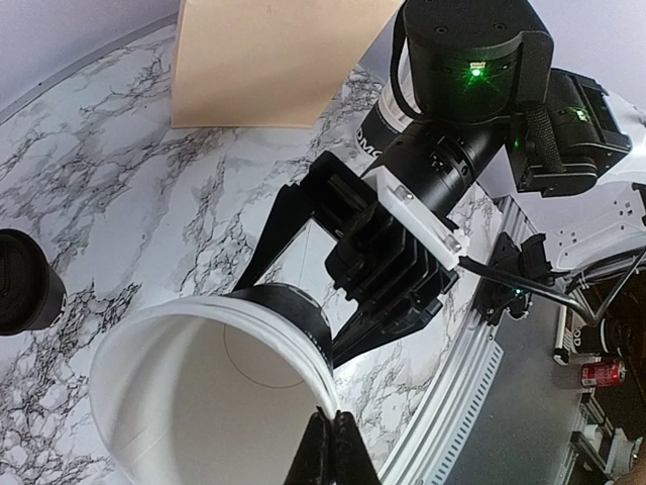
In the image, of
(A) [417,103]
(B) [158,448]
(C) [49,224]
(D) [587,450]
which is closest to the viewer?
(B) [158,448]

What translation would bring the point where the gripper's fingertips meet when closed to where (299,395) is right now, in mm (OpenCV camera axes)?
(-13, 7, 40)

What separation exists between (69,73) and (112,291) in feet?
1.116

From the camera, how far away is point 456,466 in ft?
1.448

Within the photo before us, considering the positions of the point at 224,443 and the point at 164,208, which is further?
the point at 164,208

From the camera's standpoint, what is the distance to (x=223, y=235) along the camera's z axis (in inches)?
15.67

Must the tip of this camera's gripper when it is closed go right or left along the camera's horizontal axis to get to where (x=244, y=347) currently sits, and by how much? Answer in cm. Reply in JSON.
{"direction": "left", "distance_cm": 3.8}

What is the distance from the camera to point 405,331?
180 mm

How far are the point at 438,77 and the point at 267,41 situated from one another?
24.4 centimetres

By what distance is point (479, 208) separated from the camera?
630mm

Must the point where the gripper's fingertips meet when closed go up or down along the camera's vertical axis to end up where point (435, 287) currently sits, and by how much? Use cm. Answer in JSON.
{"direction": "up", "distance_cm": 3.3}

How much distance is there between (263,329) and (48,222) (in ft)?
1.256

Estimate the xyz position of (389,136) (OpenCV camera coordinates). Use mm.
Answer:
(87, -164, 473)

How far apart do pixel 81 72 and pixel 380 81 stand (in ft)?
1.765

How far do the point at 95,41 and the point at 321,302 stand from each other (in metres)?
0.532

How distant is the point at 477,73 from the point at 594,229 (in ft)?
1.280

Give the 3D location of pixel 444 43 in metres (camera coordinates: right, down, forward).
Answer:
(0.048, -0.086, 0.119)

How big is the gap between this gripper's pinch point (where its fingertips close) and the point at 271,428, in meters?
0.047

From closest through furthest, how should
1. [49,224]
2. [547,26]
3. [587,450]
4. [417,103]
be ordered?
1. [417,103]
2. [49,224]
3. [547,26]
4. [587,450]

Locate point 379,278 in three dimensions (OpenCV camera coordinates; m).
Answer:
(0.025, 0.015, 0.174)

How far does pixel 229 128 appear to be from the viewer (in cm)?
44.4

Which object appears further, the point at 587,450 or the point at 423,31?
the point at 587,450

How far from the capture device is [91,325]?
0.989 feet

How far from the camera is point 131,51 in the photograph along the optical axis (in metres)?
0.408

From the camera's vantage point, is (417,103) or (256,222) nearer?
(417,103)

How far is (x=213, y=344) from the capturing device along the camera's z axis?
136mm

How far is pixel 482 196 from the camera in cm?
64.7
